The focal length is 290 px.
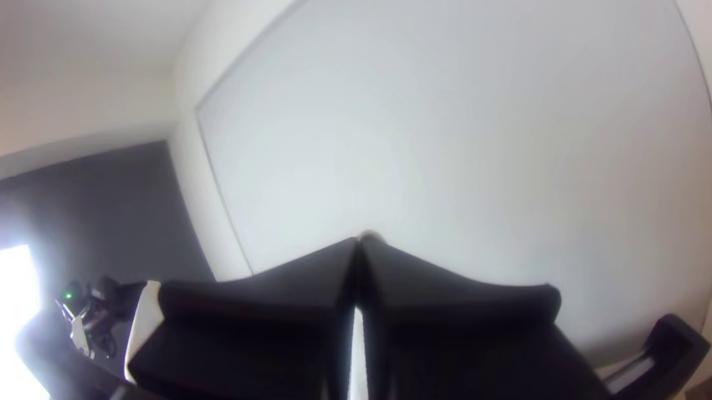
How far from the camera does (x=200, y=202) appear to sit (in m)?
1.51

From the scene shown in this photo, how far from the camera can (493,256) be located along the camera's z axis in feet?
2.23

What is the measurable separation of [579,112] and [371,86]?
0.52m

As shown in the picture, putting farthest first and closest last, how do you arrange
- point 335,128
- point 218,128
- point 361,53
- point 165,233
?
point 165,233 → point 218,128 → point 335,128 → point 361,53

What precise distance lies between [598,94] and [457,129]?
0.36 m

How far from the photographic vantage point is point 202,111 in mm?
1218

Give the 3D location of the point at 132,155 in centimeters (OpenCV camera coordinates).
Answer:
(-139.2, -23.2, 137.4)

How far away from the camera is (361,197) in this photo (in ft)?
2.77

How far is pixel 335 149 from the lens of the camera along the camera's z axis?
83.8 cm

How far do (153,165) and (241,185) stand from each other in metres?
0.86

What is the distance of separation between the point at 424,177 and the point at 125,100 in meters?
1.51

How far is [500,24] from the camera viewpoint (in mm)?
488

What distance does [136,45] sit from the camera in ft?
3.04

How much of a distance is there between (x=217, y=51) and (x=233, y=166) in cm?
51.0

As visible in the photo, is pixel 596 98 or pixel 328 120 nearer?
pixel 596 98

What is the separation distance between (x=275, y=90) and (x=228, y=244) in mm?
937

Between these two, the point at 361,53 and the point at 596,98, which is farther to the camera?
the point at 361,53

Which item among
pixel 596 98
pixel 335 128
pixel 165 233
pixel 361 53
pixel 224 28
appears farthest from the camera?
pixel 165 233

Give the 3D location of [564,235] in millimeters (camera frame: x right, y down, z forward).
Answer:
(499, 101, 558)

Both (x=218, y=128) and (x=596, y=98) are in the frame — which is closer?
(x=596, y=98)

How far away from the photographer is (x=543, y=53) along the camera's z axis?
1.516 feet

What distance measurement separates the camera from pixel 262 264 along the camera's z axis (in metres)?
1.31

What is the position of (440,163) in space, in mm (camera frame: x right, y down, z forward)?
(207, -87, 681)
